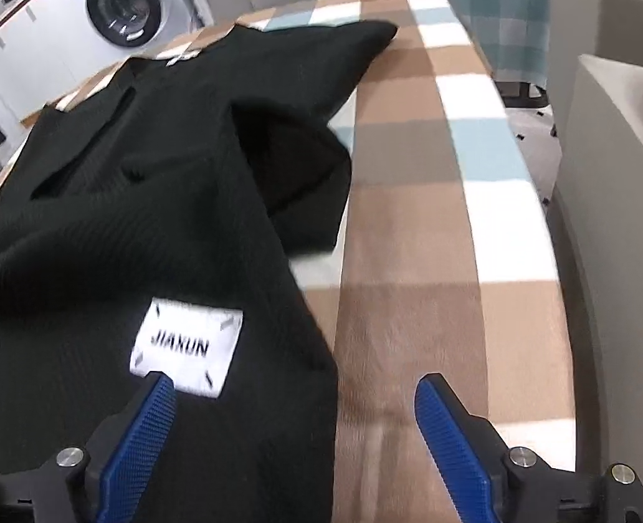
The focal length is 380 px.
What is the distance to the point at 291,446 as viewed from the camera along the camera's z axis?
147 millimetres

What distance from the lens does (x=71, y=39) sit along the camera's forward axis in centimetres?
169.7

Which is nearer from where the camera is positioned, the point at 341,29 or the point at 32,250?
the point at 32,250

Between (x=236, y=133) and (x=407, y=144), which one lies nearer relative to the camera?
(x=236, y=133)

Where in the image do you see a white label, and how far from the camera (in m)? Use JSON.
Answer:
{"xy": [187, 345], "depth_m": 0.186}

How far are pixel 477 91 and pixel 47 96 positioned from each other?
2.973 metres

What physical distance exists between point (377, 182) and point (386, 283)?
0.074 meters

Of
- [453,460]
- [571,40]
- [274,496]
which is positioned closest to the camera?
[453,460]

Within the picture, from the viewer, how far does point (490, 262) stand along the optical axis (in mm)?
185

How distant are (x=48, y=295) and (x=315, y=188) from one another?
0.632 feet

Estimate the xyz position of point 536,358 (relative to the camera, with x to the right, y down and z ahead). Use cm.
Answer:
(9.8, 4.2, 15.0)

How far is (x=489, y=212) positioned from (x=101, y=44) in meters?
2.456

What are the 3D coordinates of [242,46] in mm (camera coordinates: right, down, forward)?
(-92, -264, 407)

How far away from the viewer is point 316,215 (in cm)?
21.1

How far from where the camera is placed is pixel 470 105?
267 mm

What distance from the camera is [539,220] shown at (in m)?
0.192

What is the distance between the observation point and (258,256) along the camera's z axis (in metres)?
0.172

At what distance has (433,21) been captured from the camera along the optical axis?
1.253 ft
